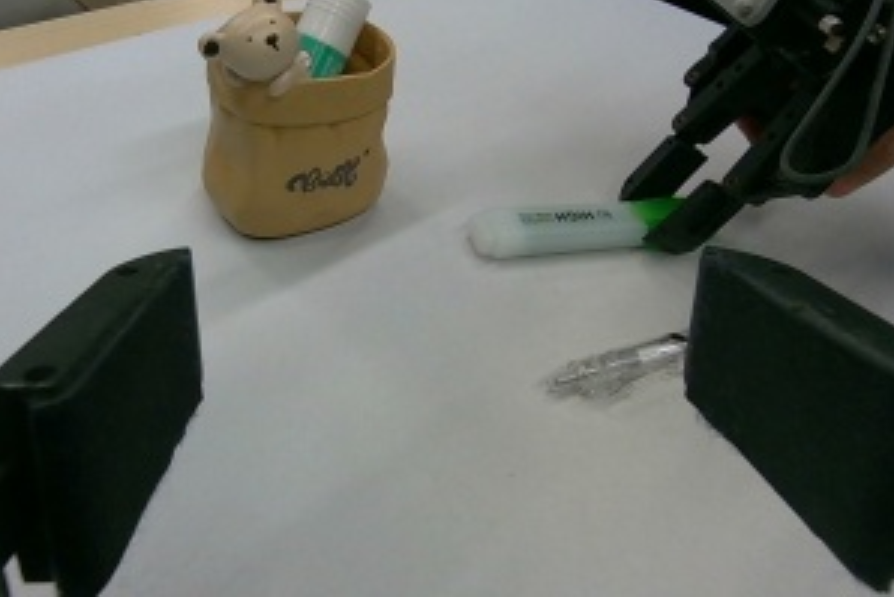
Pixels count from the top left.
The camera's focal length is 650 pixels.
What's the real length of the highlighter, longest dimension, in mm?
Approximately 91mm
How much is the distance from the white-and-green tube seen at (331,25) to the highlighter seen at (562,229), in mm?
Approximately 134mm
